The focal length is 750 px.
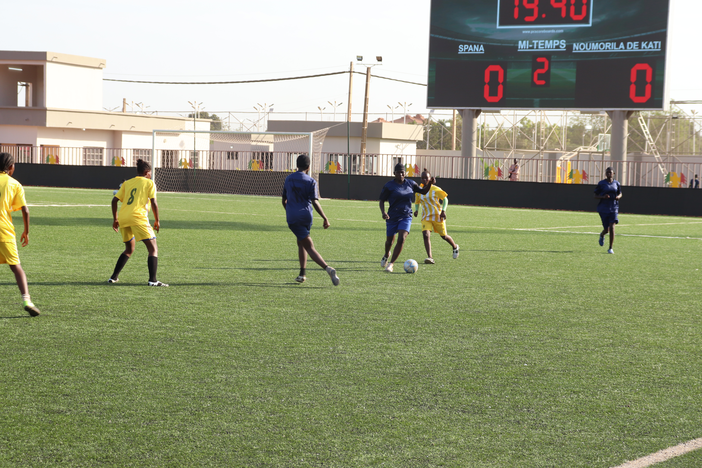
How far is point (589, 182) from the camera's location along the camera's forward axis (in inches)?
1731

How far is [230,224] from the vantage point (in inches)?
816

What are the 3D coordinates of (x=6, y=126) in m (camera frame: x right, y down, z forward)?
(-24.24, -7.57, 52.91)

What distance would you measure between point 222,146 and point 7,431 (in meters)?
63.1

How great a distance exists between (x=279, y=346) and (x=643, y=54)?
88.5 ft

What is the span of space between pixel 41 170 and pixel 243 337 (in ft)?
133

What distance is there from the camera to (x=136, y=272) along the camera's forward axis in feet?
37.0

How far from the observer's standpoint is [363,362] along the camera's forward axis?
6273mm

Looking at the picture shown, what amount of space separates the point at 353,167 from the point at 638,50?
55.7 feet

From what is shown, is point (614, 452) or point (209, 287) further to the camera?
point (209, 287)

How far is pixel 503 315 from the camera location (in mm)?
8516

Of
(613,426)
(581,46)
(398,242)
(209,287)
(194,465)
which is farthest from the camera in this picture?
(581,46)

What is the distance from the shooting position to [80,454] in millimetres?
4148

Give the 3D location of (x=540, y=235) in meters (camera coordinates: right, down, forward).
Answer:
(5.05, 0.03, 20.05)

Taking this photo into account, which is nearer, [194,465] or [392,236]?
[194,465]

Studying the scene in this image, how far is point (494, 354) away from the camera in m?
6.63

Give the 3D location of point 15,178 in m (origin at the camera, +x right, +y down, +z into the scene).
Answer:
(-19.58, -3.27, 43.97)

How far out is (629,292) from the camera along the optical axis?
411 inches

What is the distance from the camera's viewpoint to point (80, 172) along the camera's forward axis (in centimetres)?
4294

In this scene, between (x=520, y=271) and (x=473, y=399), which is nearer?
(x=473, y=399)

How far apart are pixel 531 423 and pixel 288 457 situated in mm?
1641

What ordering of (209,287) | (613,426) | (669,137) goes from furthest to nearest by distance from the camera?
(669,137), (209,287), (613,426)

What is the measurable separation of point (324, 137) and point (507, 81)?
692 inches
